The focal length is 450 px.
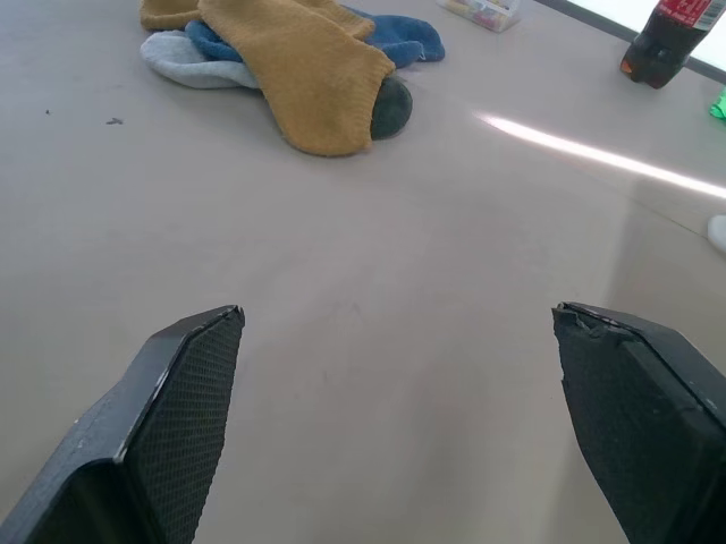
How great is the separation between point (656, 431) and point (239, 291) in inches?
6.78

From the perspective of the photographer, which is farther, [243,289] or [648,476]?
[243,289]

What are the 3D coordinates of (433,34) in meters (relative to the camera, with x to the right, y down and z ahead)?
(0.073, -0.225, 0.421)

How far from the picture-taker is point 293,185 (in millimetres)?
264

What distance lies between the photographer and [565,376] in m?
0.093

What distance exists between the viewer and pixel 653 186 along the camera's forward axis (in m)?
0.365

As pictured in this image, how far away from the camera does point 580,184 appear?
1.121ft

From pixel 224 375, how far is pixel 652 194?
0.384 metres

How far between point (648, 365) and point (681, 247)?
313mm

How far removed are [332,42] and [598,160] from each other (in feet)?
0.779

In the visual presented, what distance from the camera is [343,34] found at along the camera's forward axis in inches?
12.28

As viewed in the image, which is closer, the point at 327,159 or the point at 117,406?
the point at 117,406

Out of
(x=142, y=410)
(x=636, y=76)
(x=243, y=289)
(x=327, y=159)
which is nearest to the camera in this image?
(x=142, y=410)

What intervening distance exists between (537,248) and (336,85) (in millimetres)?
166

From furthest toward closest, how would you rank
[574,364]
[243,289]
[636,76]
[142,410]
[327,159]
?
1. [636,76]
2. [327,159]
3. [243,289]
4. [574,364]
5. [142,410]

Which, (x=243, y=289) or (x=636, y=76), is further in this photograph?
(x=636, y=76)

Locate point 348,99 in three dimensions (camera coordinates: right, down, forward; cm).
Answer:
(-0.6, -11.2, 28.9)

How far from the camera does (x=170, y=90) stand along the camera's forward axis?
303 mm

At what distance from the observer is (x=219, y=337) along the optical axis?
88mm

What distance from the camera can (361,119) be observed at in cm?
28.7

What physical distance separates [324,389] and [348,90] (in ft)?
0.665

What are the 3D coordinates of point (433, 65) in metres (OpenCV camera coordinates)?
(0.071, -0.192, 0.414)

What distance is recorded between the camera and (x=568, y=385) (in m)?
0.091
